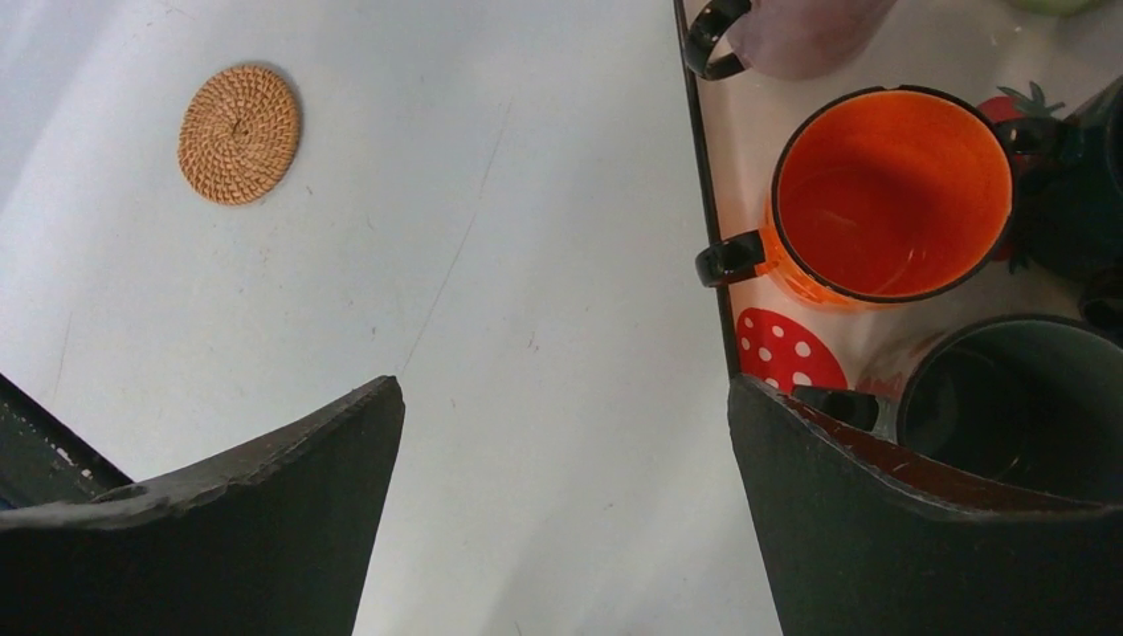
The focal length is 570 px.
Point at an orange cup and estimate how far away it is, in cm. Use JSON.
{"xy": [890, 202], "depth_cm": 29.4}
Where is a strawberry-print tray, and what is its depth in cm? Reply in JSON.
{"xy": [1016, 60], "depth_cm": 29.2}
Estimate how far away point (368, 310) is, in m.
0.37
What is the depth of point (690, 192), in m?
0.33
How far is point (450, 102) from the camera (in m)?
0.36
